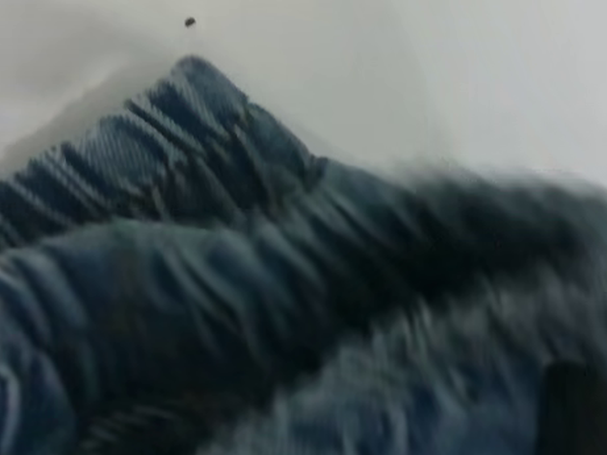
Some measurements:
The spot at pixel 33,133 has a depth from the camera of 0.201 metres.
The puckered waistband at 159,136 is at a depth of 0.212 metres.
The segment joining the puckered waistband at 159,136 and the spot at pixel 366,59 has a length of 0.077 metres.
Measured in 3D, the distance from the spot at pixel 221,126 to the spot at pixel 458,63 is 0.101 metres.
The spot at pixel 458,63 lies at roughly 0.277 metres from the camera.
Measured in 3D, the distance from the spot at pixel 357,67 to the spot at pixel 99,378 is 0.122 metres.
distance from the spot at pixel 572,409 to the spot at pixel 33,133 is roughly 0.146 metres
